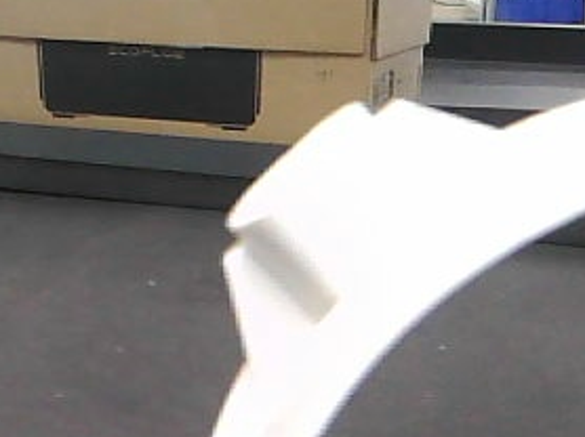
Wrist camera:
How far does the camera sit from pixel (487, 120)?

118.8 cm

is the camera less than 200 cm away from the cardboard box @ (177, 7)
If something is missing from the image, reply 'missing'.

Yes

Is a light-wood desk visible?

No

how far pixel (51, 414) from pixel (335, 393)

67.1 cm

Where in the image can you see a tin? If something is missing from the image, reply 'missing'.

missing

